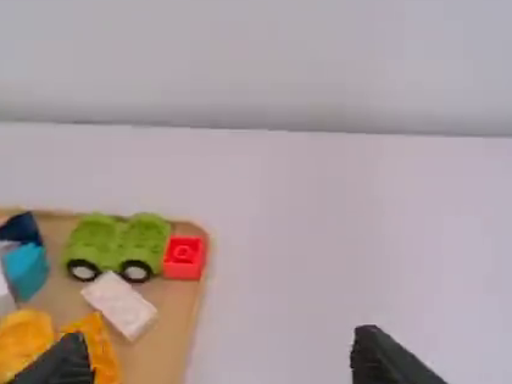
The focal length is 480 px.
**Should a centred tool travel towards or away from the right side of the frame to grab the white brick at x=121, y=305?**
Away from.

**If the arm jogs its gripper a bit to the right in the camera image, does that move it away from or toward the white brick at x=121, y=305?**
Away from.

